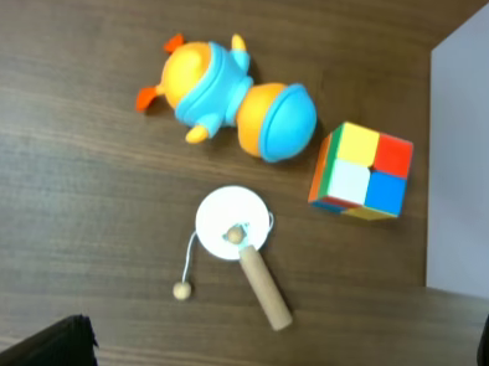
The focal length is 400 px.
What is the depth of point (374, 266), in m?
0.300
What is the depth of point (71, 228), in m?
0.265
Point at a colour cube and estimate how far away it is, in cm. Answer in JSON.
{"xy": [358, 187], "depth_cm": 25.3}
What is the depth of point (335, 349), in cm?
28.7
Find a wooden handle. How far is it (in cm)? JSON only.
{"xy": [253, 266], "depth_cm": 26.8}
